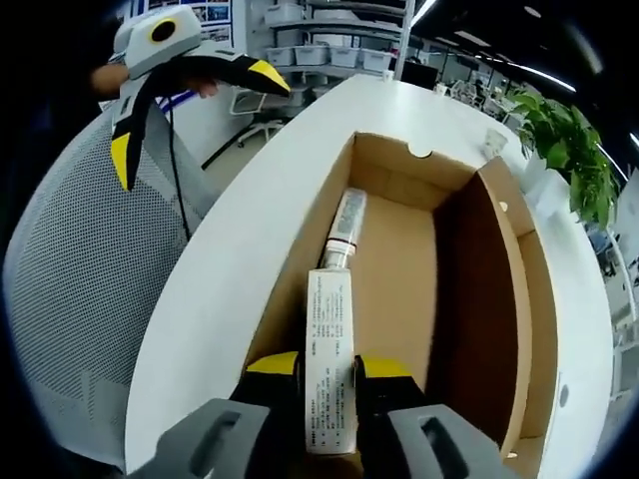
The Euclidean distance from the long white printed tube at (x=329, y=329) to the spot at (x=459, y=314) measures 5.1 in.
Comparing the spot at (x=459, y=314) with the spot at (x=422, y=427), the nearer to the camera is the spot at (x=422, y=427).
The distance from the camera to the spot at (x=214, y=146) is 62.1 in.
From where the picture was taken, the long white printed tube at (x=329, y=329) is about 4.5 in away.
Of the spot at (x=153, y=228) and the spot at (x=273, y=118), the one nearer the lens is the spot at (x=153, y=228).
The depth of the spot at (x=495, y=367) is 3.8 in.
From the viewpoint of this photo, the spot at (x=454, y=184) is 8.4 in away.
